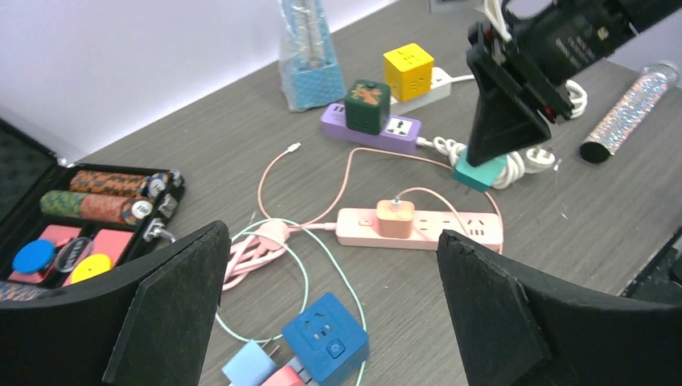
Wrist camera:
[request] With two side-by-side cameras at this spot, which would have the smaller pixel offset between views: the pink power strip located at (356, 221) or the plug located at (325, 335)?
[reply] The pink power strip.
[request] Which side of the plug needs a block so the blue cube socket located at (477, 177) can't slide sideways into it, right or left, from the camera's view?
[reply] Right.
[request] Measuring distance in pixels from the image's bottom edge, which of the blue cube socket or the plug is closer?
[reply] The plug.
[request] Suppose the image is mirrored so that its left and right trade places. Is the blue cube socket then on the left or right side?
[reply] Left.
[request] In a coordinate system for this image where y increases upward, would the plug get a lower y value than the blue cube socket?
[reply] Yes.
